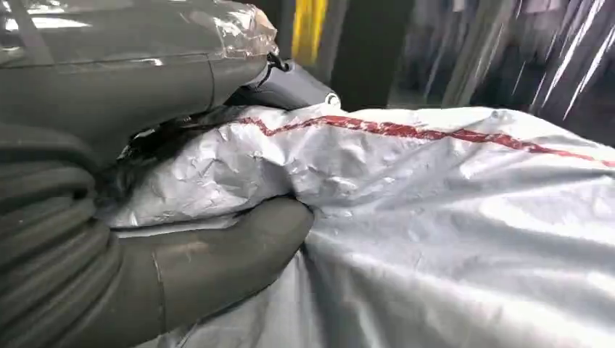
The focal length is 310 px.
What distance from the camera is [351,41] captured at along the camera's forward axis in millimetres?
243

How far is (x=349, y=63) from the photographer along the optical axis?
0.251 m

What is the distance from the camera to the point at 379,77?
0.822 feet

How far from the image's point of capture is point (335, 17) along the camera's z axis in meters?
0.238

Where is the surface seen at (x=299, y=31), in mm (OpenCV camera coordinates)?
(-10, -116, 249)

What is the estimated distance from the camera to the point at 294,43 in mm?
254

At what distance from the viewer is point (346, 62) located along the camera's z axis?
251mm

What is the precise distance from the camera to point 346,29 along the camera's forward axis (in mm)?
240

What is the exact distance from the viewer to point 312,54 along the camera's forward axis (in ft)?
0.835

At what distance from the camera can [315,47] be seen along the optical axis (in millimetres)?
251
